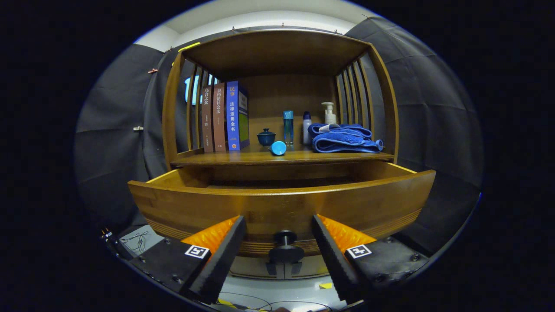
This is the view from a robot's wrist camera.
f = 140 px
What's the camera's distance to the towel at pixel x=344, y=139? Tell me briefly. Roughly 30.4 centimeters.
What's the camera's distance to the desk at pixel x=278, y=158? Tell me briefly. Roughly 28.1 centimeters.
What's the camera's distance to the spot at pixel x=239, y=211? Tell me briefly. Roughly 13.8 centimeters.
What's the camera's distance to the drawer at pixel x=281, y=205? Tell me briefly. Roughly 13.8 centimeters.
